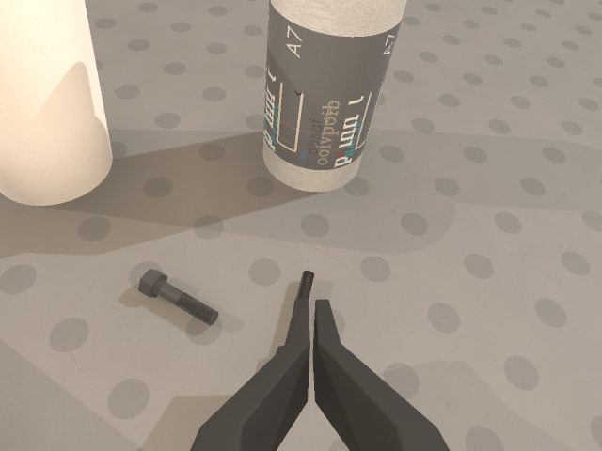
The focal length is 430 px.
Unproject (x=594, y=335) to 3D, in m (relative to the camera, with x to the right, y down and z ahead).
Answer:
(0.120, 0.045, 0.175)

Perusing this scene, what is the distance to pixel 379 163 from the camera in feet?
0.736

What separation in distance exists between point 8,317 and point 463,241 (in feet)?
0.613

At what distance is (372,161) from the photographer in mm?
225

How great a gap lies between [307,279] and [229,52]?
173 millimetres

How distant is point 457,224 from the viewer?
0.204m

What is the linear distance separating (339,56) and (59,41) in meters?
0.092

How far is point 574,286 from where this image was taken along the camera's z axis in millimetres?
189

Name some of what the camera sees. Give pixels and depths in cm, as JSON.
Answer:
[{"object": "cup", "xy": [50, 103], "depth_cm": 15.0}, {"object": "bolt", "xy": [174, 296], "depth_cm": 15.9}, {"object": "bottle", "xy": [324, 85], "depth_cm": 16.0}]

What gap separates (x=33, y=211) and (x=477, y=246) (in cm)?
19.6

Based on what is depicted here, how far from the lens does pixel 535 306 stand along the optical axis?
18.1cm

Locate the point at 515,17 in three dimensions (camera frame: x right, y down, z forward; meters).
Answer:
(0.170, -0.165, 0.342)

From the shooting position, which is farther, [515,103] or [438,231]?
[515,103]

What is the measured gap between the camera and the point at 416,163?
227 mm

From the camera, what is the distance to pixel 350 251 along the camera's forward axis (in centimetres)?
18.8

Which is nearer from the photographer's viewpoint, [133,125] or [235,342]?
[235,342]

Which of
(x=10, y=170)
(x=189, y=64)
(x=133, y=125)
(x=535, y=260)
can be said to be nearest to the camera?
(x=10, y=170)

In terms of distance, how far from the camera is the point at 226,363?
0.154 meters
